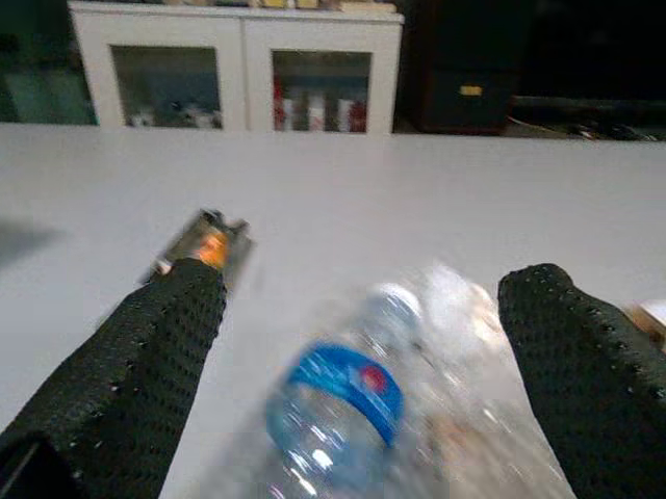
The 3D distance between the plastic bottle located at 338,400 and the point at 563,444 comes to 8.2 centimeters.
The depth of the point at 183,378 is 7.8 centimeters.
The range from the camera to the plastic bottle located at 338,400 is 14.6 centimeters.
The distance from the camera to the point at 352,15 is 94.6 centimeters.
The image puts the point at 440,278 at a depth of 22.1 centimeters.
The estimated depth of the point at 121,336 from the camera is 6.6 centimeters.
The estimated depth of the point at 563,444 from the camera is 7.6 centimeters.
In the depth comparison of the point at 214,125 and the point at 435,418, the closer one is the point at 435,418.
